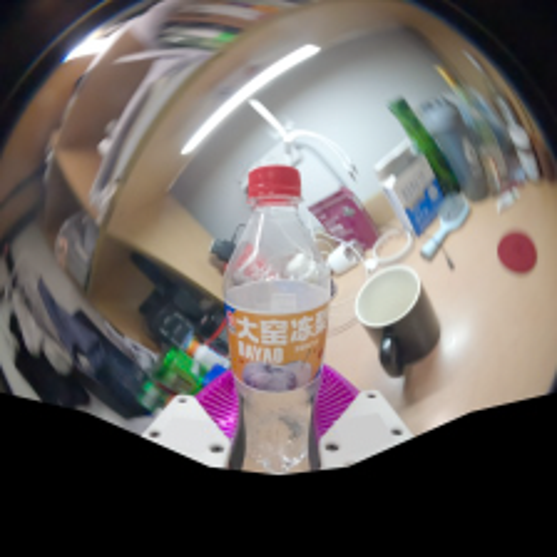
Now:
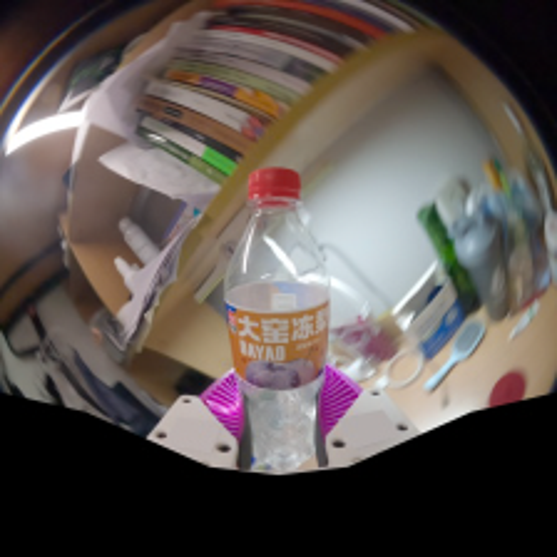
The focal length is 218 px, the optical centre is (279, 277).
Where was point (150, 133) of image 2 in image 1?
[170, 36]
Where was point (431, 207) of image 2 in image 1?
[400, 102]
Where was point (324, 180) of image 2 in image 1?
[304, 91]
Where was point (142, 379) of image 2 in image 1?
[102, 307]
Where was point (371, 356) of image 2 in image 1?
[355, 241]
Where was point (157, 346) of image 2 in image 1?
[126, 233]
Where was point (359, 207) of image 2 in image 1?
[335, 114]
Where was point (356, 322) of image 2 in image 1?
[340, 190]
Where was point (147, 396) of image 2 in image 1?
[107, 329]
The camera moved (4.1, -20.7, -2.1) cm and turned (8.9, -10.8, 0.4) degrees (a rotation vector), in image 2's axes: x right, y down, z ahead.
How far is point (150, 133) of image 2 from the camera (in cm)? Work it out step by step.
Match in image 1: (170, 36)
Lens distortion: too large to triangulate
Depth by eye ≈ 26.8 cm
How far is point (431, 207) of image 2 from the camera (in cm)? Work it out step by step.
Match in image 1: (400, 102)
Lens distortion: too large to triangulate
Depth by eye ≈ 29.1 cm
